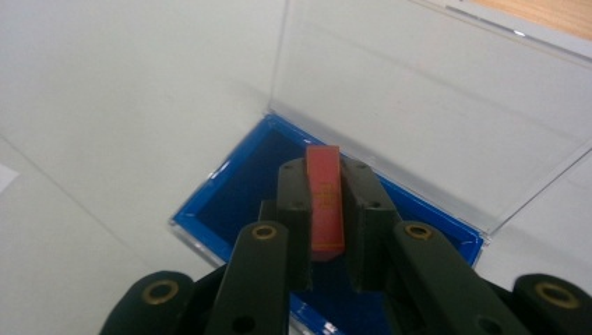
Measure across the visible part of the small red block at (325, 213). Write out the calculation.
True size ≈ 3.9 cm
Edge pixels: (322, 145), (328, 260)
Size in the image = √((328 − 322)² + (260 − 145)²) = 115 px
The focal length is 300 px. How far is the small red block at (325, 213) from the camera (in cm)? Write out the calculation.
Distance = focal length × true size ÷ size in the image = 300 × 3.9 ÷ 115 = 10.2 cm
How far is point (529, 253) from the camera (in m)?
0.158
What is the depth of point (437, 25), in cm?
23.8
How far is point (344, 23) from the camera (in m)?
0.241
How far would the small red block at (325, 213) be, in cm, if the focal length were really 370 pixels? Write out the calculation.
Distance = focal length × true size ÷ size in the image = 370 × 3.9 ÷ 115 = 12.5 cm
